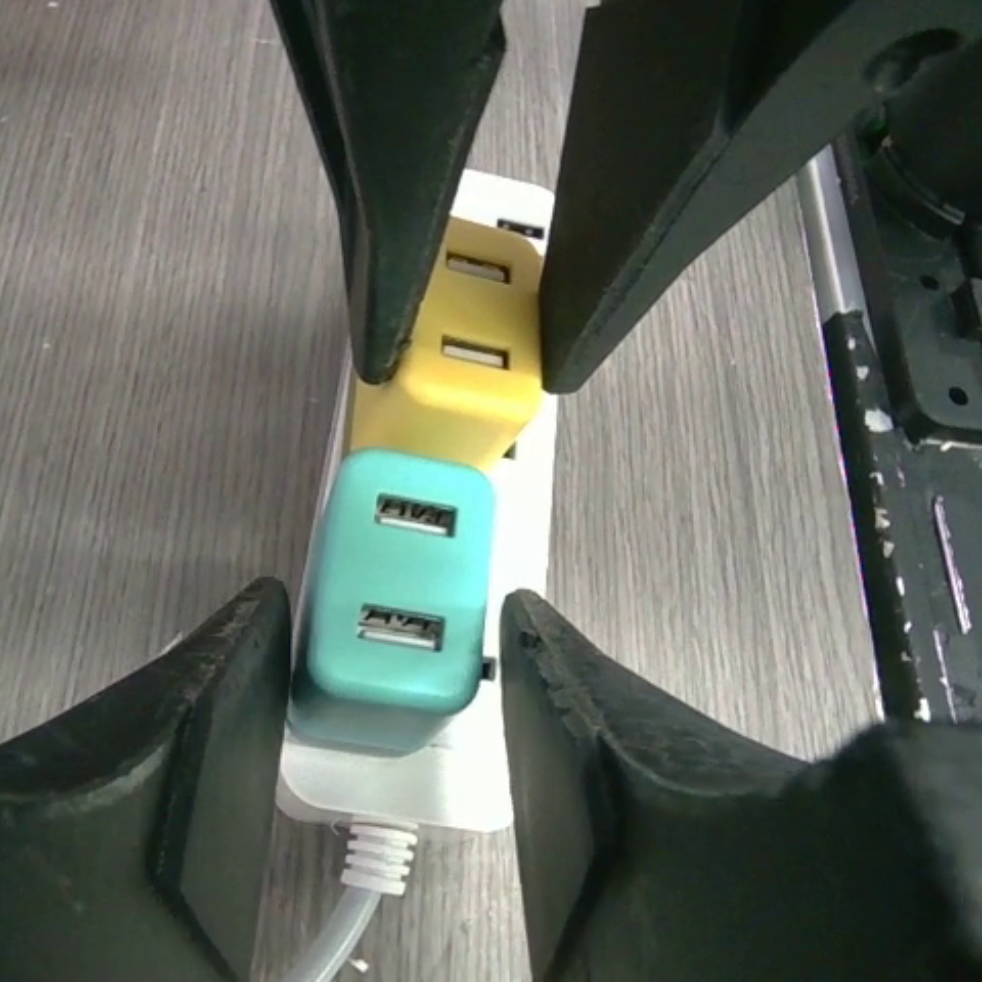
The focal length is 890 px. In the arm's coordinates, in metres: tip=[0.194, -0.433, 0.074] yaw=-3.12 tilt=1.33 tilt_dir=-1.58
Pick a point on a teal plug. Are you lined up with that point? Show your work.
Teal plug: at (397, 582)
Spot straight below the gripper: (392, 602)
Error right in the image ≈ -0.002 m
Error up in the image ≈ -0.005 m (as if seen from straight overhead; perspective puts the point's pixel above the landing spot)
Image right, in the arm's axes = (cos(yaw), sin(yaw)) = (cos(-3.12), sin(-3.12)) = (-1.000, -0.022)
Image up, in the arm's axes = (-sin(yaw), cos(yaw)) = (0.022, -1.000)
Move = error right × image right + error up × image up = -0.002 × (-1.000, -0.022) + (-0.005) × (0.022, -1.000) = (0.002, 0.005) m
Goal = tip + move = (0.194, -0.433) + (0.002, 0.005) = (0.196, -0.428) m
Distance to move = √(0.002² + 0.005²) = 0.005 m
Lined up (within 0.02 m)? 0.005 < 0.02, so yes
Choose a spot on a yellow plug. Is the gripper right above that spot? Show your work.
Yellow plug: at (455, 379)
Spot straight below the gripper: (392, 602)
Error right in the image ≈ 0.008 m
Error up in the image ≈ 0.031 m
Image right, in the arm's axes = (cos(yaw), sin(yaw)) = (cos(-3.12), sin(-3.12)) = (-1.000, -0.022)
Image up, in the arm's axes = (-sin(yaw), cos(yaw)) = (0.022, -1.000)
Move = error right × image right + error up × image up = 0.008 × (-1.000, -0.022) + 0.031 × (0.022, -1.000) = (-0.007, -0.031) m
Goal = tip + move = (0.194, -0.433) + (-0.007, -0.031) = (0.187, -0.464) m
Distance to move = √((-0.007)² + (-0.031)²) = 0.032 m
Lined up (within 0.02 m)? 0.032 ≥ 0.02, so no
